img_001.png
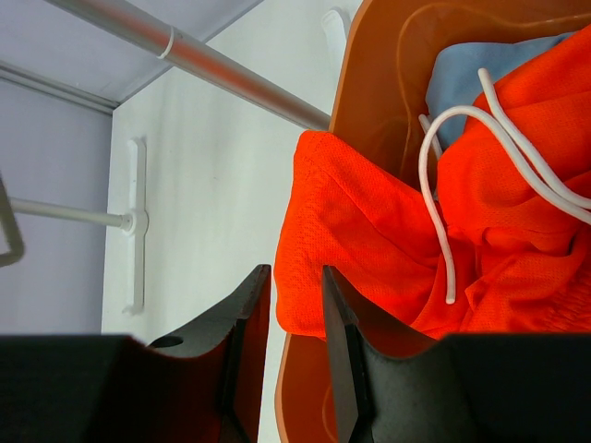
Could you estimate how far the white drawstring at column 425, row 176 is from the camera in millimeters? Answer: 263 mm.
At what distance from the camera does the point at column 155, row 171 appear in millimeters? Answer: 736 mm.
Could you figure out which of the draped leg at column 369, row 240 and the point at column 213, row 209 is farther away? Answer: The point at column 213, row 209.
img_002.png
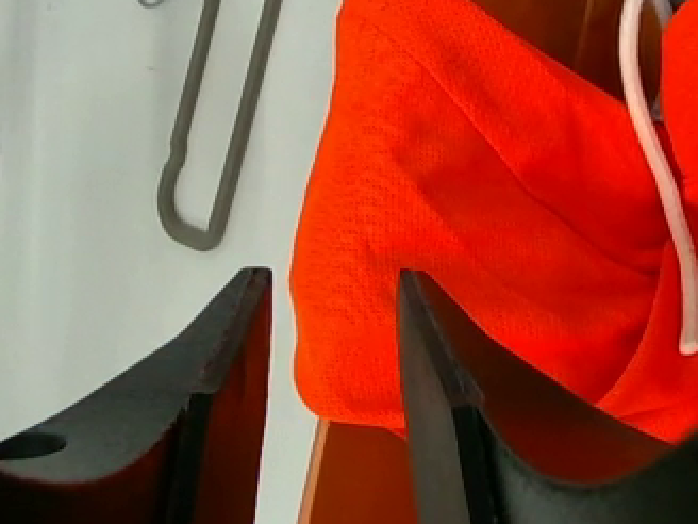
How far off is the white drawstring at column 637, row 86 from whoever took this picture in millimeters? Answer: 267 mm.
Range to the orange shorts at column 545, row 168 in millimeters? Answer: 274 mm.
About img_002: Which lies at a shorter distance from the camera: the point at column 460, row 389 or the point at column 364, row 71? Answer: The point at column 460, row 389.
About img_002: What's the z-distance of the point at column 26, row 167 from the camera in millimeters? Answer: 696 mm.
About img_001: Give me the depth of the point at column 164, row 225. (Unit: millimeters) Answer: 688 mm.
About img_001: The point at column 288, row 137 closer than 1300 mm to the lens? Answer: Yes.
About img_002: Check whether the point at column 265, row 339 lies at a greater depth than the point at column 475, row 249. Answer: No.
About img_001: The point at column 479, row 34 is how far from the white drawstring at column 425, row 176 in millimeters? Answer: 136 mm.
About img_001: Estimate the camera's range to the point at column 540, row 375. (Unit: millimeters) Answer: 32 mm.
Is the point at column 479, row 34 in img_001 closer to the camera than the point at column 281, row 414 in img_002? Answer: Yes.
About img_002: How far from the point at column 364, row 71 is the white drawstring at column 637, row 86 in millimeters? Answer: 89 mm.
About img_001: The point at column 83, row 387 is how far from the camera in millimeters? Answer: 31 mm.
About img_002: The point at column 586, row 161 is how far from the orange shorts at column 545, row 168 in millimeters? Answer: 15 mm.
